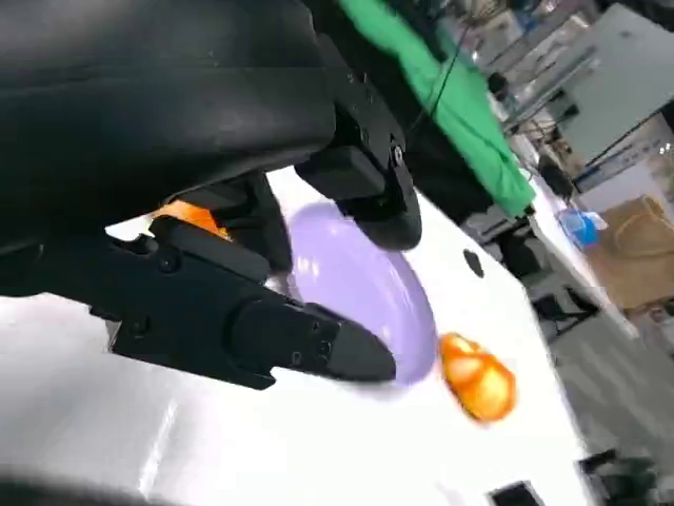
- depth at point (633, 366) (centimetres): 349.4
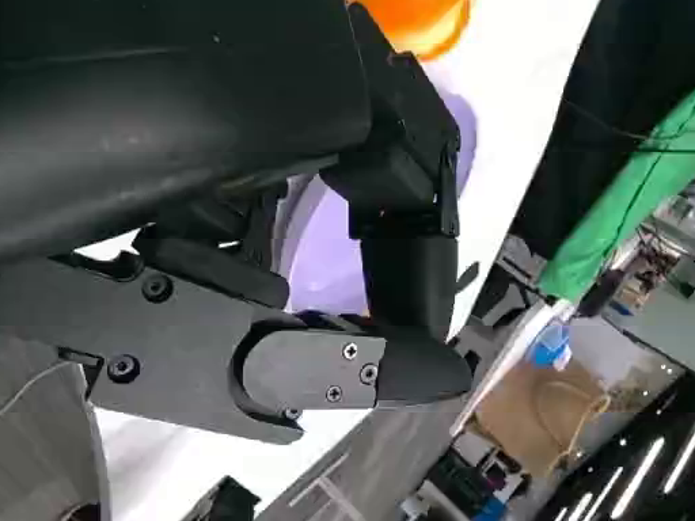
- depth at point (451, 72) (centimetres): 37.5
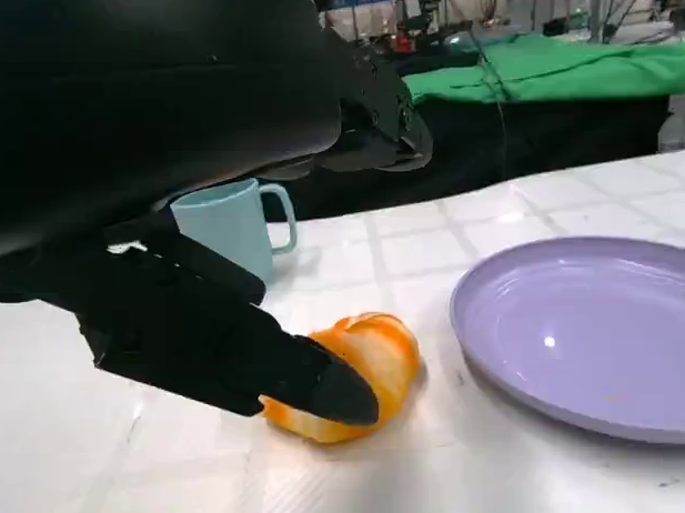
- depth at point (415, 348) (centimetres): 27.0
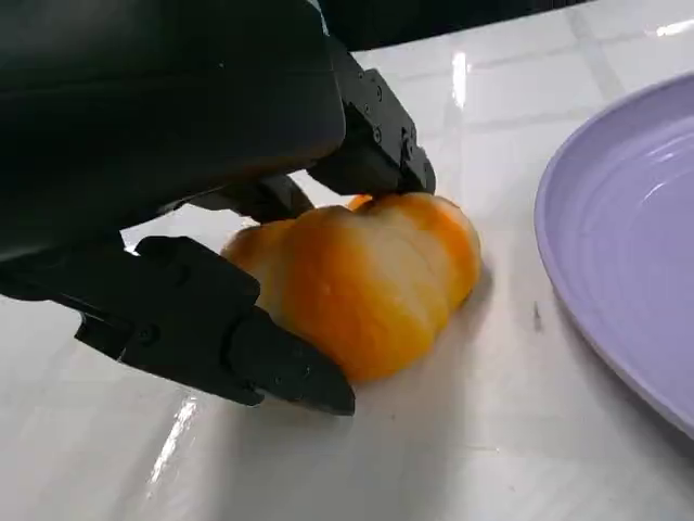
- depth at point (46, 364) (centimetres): 20.2
